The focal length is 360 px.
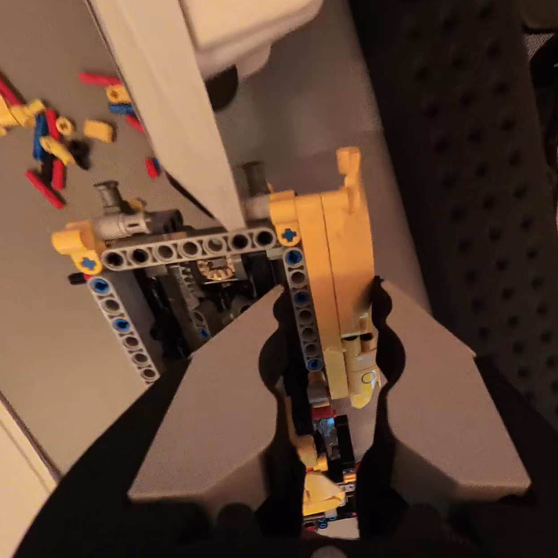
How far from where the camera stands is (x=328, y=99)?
23.9 cm

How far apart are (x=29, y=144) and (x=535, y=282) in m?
0.328

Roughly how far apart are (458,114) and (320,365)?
18.9 cm

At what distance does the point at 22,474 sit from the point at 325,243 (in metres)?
0.262

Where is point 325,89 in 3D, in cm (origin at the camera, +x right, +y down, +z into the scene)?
(3.2, -11.6, 23.8)

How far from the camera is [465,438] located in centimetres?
6.4

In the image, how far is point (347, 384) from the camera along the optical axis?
141 mm

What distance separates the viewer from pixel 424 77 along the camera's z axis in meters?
0.223

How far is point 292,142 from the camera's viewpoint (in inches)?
9.48

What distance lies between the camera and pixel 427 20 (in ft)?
0.720

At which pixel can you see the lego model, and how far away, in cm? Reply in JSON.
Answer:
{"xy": [326, 260], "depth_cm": 12.0}

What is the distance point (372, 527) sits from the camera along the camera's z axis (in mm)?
205

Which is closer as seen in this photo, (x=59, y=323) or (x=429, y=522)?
(x=429, y=522)

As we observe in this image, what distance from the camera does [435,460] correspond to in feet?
0.198

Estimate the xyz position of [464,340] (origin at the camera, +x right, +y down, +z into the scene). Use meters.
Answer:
(0.134, 0.045, 0.237)

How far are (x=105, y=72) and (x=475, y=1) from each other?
0.218 metres
